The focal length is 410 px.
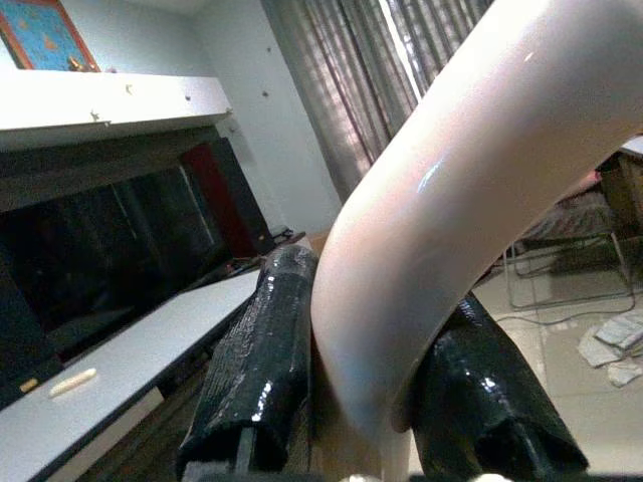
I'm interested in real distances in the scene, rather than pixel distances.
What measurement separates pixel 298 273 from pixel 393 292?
0.070ft

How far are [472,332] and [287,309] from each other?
29 millimetres

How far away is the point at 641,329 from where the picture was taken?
109.0 centimetres

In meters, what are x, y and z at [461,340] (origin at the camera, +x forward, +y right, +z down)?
(0.061, 0.021, 0.016)

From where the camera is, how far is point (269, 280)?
0.238 ft

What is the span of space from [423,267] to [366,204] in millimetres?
12

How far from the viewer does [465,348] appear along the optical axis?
59 mm

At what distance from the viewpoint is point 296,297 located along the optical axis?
0.069 m

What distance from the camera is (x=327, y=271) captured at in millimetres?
65

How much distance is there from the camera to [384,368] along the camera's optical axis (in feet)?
0.202

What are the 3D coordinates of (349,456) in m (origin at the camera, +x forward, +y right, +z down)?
(0.068, 0.005, 0.037)

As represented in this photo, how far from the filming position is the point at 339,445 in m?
0.067

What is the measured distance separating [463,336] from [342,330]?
0.060ft

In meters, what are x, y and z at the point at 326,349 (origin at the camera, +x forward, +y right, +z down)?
(0.064, 0.001, 0.018)

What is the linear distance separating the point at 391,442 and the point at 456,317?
2.4cm

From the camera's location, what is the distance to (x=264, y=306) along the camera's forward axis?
0.215 feet

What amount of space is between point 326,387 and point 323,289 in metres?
0.015

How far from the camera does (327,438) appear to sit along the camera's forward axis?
0.067 meters
